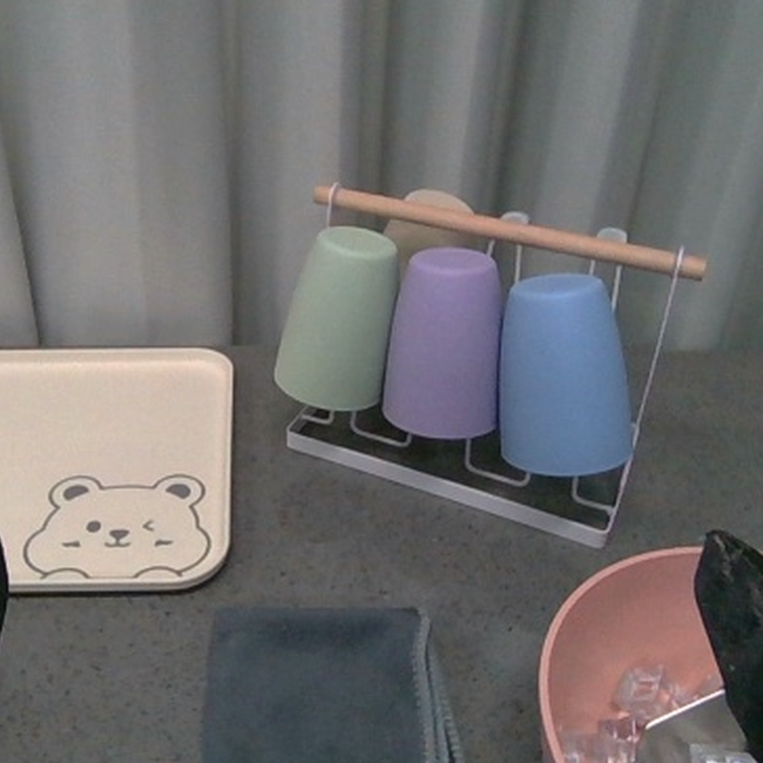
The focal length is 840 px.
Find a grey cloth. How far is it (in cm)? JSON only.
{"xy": [330, 736], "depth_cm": 40.6}
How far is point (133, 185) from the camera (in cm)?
67.3
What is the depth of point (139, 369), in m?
0.731
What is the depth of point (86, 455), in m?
0.620
